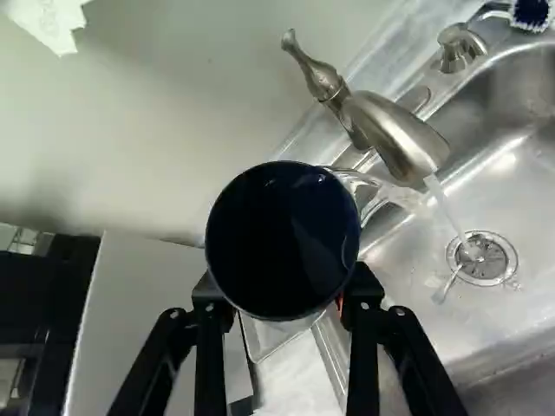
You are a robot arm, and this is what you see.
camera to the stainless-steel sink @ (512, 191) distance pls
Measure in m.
Roughly 0.413 meters.
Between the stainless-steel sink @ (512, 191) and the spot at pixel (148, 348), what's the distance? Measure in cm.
Roughly 62.2 centimeters.
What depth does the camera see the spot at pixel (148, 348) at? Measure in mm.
Roughly 101 millimeters.
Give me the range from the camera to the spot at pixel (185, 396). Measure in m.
Roughly 0.329 meters.
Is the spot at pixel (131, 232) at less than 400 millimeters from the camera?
No.
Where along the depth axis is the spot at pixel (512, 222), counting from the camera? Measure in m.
Roughly 0.402 meters.
